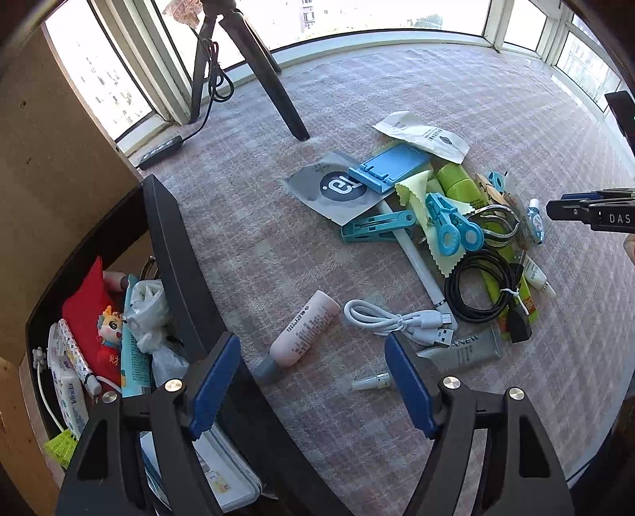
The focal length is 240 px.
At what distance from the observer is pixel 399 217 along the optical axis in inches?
6.28

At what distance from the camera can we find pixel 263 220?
0.196m

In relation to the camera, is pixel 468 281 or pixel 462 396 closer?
pixel 462 396

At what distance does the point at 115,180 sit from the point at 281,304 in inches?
8.42

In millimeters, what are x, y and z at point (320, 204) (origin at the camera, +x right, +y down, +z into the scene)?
(5, -49, 178)

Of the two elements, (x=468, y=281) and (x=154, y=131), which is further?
(x=154, y=131)

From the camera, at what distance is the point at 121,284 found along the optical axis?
17.3 centimetres

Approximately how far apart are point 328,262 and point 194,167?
0.184 meters

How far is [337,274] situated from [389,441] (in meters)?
0.129

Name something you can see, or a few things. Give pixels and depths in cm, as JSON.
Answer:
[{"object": "pink tube", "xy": [303, 333], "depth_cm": 14.8}]

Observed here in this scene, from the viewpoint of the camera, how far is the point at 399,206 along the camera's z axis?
0.182 metres

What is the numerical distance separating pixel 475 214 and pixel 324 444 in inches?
7.84

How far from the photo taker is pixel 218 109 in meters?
0.262

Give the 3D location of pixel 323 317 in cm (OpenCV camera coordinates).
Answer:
(0.6, 3.0, 15.1)

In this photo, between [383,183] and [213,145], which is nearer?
[383,183]

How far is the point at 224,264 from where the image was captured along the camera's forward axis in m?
0.187

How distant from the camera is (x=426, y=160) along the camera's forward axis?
18.5 cm

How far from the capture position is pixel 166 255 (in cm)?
14.2
